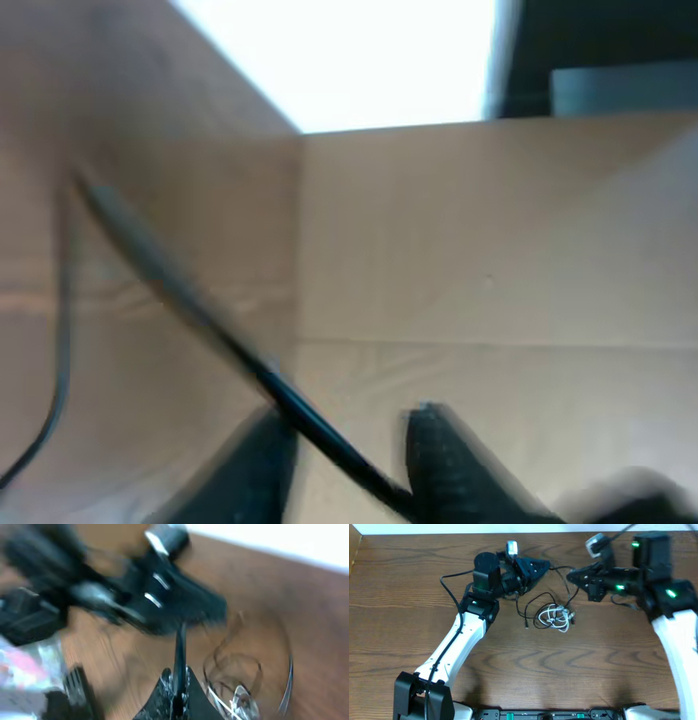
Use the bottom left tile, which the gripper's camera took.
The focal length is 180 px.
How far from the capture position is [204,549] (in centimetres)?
70.0

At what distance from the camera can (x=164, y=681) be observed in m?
0.09

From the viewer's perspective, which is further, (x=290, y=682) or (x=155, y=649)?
(x=155, y=649)

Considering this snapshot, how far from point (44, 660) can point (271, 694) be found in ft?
3.61

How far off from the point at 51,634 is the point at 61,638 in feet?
2.43

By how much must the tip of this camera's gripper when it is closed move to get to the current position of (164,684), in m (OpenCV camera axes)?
(-0.004, -0.006, -0.014)

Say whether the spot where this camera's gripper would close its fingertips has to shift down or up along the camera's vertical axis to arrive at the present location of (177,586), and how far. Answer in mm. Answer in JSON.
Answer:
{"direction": "up", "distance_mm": 68}

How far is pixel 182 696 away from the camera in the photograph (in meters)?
0.07

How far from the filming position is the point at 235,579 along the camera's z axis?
0.56 metres

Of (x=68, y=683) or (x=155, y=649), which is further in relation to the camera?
(x=68, y=683)

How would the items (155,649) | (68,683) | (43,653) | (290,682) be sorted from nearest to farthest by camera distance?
(290,682), (155,649), (68,683), (43,653)

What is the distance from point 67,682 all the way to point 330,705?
0.73m

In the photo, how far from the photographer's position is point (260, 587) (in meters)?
0.50

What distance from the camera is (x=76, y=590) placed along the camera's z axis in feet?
0.65

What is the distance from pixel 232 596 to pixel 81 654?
60.8 cm

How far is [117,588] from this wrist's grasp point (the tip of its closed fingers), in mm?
108

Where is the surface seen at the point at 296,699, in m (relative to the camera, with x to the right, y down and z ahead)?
(0.242, 0.154, 0.343)

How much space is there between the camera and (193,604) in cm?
16.5

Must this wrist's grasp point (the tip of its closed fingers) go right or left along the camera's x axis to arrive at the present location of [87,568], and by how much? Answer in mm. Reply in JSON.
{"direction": "left", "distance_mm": 94}

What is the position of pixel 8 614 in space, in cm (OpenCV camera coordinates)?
(-18.2, -0.7, 19.4)

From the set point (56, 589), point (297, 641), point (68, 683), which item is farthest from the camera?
point (68, 683)

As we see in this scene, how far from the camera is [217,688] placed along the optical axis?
16.45 inches

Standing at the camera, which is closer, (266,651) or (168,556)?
(168,556)

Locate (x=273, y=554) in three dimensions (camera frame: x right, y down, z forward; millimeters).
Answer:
(310, -205, 541)

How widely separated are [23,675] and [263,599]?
121.2cm

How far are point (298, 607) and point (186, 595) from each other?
39.2 centimetres

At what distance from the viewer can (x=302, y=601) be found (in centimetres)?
43.2
